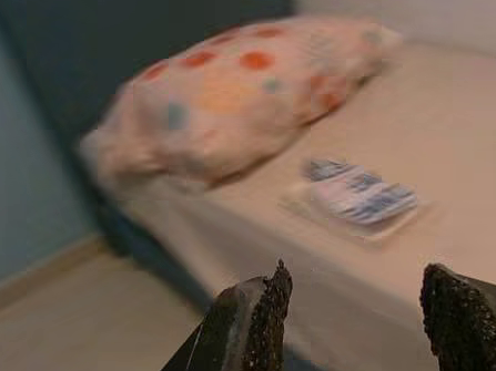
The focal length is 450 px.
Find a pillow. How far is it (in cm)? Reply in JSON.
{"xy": [215, 109], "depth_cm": 77.6}
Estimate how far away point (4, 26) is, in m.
0.933
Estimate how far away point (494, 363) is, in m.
0.069
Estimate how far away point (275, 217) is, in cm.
73.5
